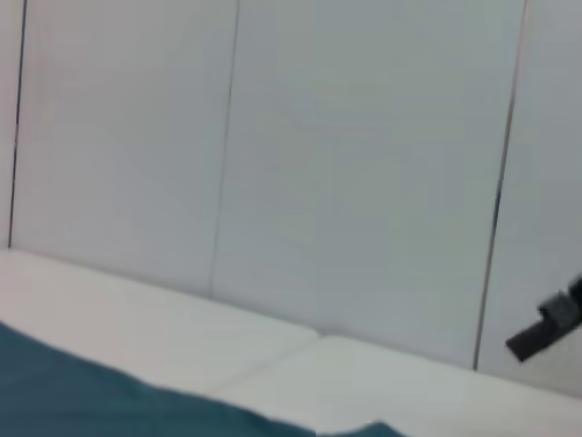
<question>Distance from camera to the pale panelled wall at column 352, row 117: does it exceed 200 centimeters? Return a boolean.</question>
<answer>false</answer>
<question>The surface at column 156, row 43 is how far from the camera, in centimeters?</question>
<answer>The depth is 104.8 centimeters.</answer>
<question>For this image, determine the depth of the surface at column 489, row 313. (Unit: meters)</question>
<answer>Depth: 0.844 meters.</answer>
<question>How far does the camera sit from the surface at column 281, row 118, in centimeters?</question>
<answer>Roughly 96.3 centimeters.</answer>
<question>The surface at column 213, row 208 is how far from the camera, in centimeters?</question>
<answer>Maybe 102.5 centimeters.</answer>
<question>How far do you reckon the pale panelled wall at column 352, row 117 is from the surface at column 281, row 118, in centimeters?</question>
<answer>Roughly 10.5 centimeters.</answer>
